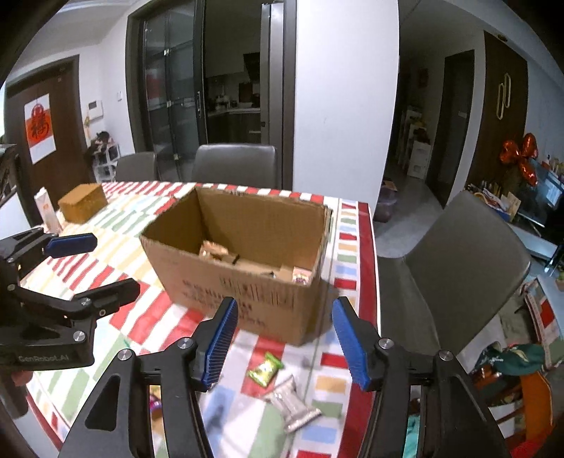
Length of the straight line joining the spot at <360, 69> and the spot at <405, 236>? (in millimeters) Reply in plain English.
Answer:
The spot at <405, 236> lies at a distance from the spot at <360, 69> of about 1402 mm.
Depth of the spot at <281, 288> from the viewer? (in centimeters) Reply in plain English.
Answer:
The range from the camera to the spot at <281, 288> is 19.8 cm.
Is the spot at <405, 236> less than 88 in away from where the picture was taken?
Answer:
yes
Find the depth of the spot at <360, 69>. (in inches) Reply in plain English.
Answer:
The range from the camera to the spot at <360, 69> is 34.6 in.
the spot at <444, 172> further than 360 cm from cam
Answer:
no
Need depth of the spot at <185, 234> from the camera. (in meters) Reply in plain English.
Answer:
The spot at <185, 234> lies at roughly 0.345 m from the camera.
